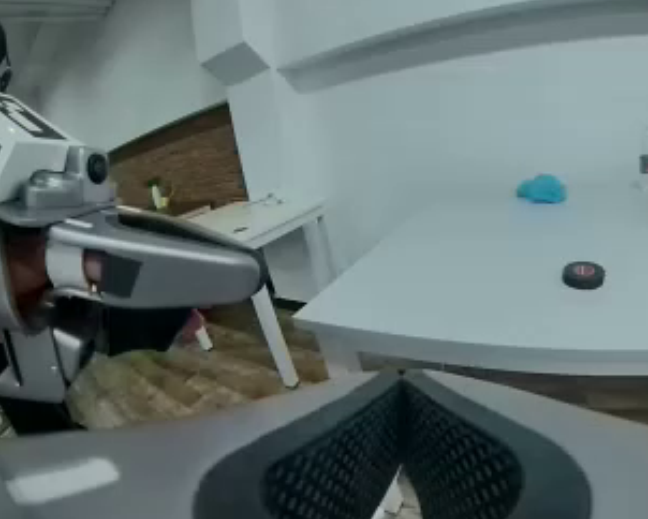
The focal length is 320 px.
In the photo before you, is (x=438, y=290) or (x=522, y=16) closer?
(x=438, y=290)

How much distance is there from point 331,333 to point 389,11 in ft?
4.263

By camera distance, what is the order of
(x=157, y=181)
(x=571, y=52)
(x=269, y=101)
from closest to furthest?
1. (x=571, y=52)
2. (x=269, y=101)
3. (x=157, y=181)

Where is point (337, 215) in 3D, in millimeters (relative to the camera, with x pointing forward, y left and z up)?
(1814, -74, 244)

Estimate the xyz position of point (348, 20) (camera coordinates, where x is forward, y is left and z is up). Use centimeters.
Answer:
(122.9, -6.3, 105.8)

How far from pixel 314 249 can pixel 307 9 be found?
123.2 centimetres

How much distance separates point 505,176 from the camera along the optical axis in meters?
1.206

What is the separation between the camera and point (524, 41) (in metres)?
0.945

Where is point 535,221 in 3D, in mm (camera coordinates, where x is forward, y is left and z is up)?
(726, -547, 90)

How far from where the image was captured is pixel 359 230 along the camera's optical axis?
5.794ft

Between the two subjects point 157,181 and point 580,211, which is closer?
point 580,211

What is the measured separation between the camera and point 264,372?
1616 mm

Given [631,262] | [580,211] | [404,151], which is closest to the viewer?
[631,262]

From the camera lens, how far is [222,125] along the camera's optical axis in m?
2.157

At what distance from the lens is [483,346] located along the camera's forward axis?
41.1cm

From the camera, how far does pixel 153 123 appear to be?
8.157 feet

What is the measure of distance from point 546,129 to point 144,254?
4.611ft

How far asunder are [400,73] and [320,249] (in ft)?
3.241

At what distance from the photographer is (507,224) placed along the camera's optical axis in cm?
77.0

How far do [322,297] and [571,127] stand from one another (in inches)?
46.13

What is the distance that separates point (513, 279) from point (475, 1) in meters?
1.106

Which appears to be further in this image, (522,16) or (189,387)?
(189,387)

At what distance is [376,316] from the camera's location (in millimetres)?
553
